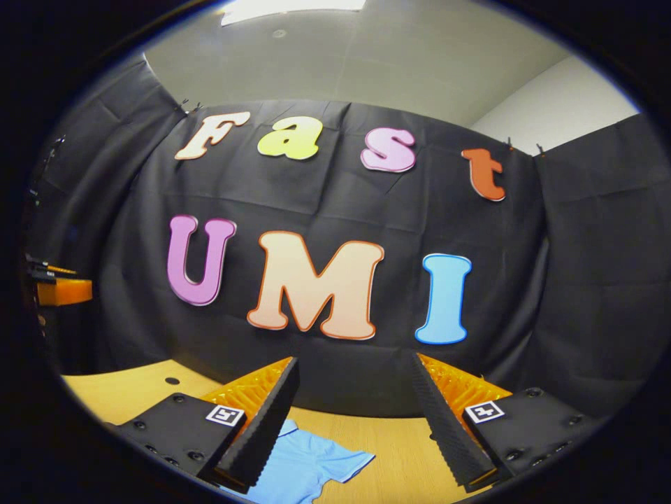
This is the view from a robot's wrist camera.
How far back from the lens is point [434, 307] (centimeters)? Approx. 56.6 centimeters.
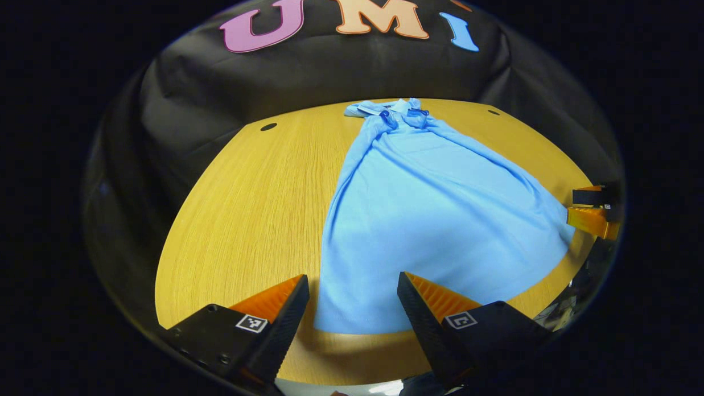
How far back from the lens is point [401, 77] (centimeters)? Approx. 49.0 centimeters.
